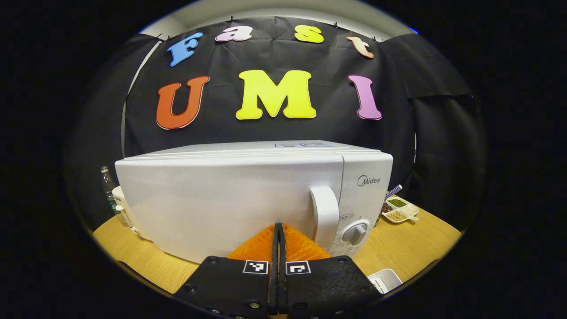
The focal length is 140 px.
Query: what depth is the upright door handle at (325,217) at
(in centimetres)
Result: It's 10.6 centimetres away.
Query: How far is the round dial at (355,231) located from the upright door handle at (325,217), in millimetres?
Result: It's about 74 millimetres.
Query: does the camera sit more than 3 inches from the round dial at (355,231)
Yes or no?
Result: yes
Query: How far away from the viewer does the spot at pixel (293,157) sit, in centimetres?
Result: Depth: 12.0 centimetres.
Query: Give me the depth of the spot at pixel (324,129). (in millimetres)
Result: Roughly 587 millimetres.
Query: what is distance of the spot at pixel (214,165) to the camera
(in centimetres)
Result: Roughly 11.2 centimetres.
